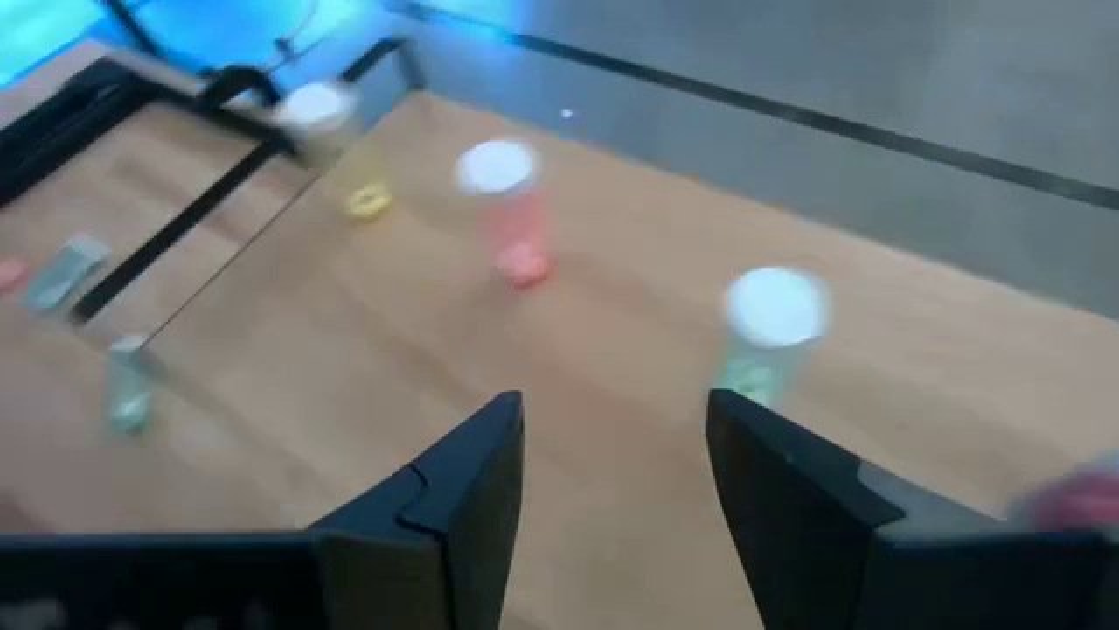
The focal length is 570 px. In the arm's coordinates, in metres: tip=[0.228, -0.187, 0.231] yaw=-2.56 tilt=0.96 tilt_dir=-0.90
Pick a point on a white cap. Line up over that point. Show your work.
White cap: at (775, 298)
Spot straight below the gripper: (638, 532)
Gap right in the picture ≈ 0.044 m
Gap up in the picture ≈ 0.048 m
Picture right, in the arm's axes = (cos(yaw), sin(yaw)) = (cos(-2.56), sin(-2.56)) = (-0.836, -0.549)
Picture up, in the arm's axes = (-sin(yaw), cos(yaw)) = (0.549, -0.836)
Move = gap right × picture right + gap up × picture up = 0.044 × (-0.836, -0.549) + 0.048 × (0.549, -0.836) = (-0.010, -0.064) m
New position = tip + move = (0.228, -0.187) + (-0.010, -0.064) = (0.218, -0.251) m
Length of the move = √((-0.010)² + (-0.064)²) = 0.065 m
Lined up before moving (within 0.02 m)? 0.065 ≥ 0.02, so no
